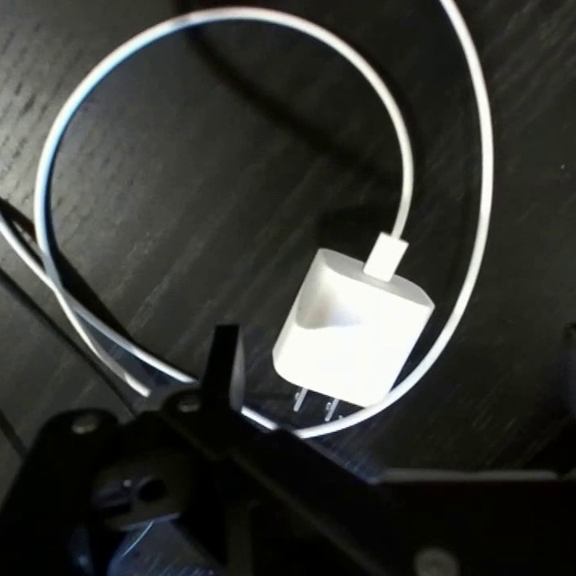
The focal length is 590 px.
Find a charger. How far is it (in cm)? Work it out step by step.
Location: (360, 313)
Edge pixels: (321, 393), (395, 237)
Span in the image = √((395 - 321)² + (393 - 237)²) = 173 px
Physical span ≈ 5.9 cm
Distance from the camera = focal length × physical span / span in the image = 590 × 5.9 / 173 = 20.1 cm
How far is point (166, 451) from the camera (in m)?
0.111
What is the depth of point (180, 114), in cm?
19.4
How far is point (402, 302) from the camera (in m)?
0.189
